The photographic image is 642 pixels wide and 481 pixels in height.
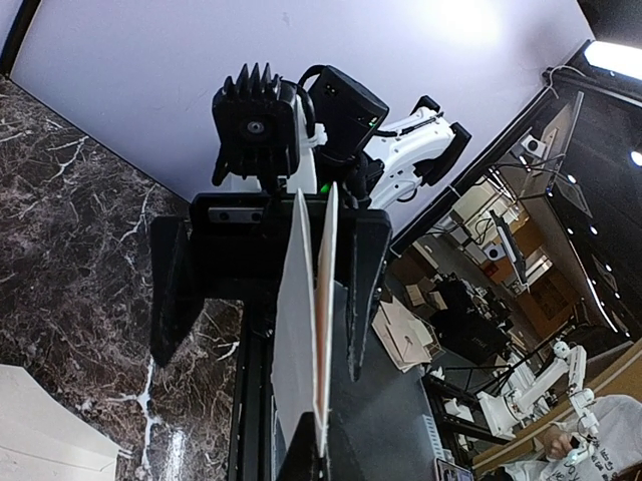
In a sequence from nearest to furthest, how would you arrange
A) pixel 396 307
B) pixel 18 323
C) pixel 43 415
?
pixel 43 415 < pixel 18 323 < pixel 396 307

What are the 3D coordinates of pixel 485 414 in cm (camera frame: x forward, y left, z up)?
(82.0, -49.7, -49.7)

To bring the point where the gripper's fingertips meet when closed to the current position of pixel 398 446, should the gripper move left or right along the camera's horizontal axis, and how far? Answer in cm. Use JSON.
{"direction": "right", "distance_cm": 15.5}

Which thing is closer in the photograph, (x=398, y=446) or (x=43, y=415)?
(x=43, y=415)

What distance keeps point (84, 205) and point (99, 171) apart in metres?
0.10

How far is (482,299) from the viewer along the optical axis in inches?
140.66

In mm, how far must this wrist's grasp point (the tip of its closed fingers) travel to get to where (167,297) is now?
99

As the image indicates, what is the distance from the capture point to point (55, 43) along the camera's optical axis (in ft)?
1.64

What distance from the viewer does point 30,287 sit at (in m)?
0.30

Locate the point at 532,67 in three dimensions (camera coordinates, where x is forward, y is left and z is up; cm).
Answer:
(58.8, -48.8, 38.7)

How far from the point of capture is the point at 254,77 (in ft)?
0.44

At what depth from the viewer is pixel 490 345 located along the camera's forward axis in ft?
10.92

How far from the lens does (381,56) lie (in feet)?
1.91

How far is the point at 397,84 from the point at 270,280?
57.8 centimetres

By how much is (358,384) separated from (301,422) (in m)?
0.57

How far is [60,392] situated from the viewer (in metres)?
0.25

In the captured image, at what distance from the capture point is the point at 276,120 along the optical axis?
5.74 inches

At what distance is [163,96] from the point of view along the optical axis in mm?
593

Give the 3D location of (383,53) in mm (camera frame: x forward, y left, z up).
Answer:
(580, -136, 359)

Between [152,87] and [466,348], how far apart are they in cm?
365.4

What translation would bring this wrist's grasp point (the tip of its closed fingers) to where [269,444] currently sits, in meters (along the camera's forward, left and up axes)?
(0.291, 0.057, -0.203)

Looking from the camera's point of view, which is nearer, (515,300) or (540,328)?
(540,328)

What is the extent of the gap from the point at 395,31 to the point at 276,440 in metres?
0.70

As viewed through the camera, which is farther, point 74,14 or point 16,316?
point 74,14

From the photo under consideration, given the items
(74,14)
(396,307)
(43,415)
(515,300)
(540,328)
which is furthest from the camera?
(515,300)

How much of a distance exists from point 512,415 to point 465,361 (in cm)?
294.4

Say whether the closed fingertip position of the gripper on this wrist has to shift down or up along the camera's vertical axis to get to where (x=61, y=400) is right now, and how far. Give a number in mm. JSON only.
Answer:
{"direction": "down", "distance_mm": 99}
